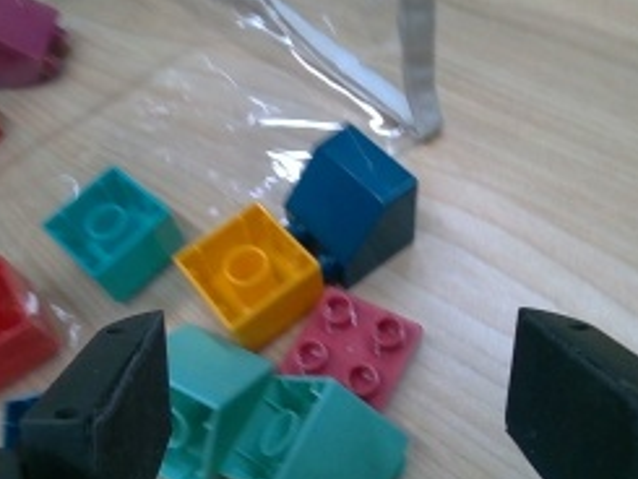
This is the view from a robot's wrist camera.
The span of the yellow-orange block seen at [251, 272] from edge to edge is 31 millimeters.
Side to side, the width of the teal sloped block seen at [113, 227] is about 36 millimeters.
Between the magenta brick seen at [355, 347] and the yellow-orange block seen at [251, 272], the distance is 39 millimeters.
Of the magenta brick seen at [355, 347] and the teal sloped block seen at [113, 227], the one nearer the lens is the magenta brick.
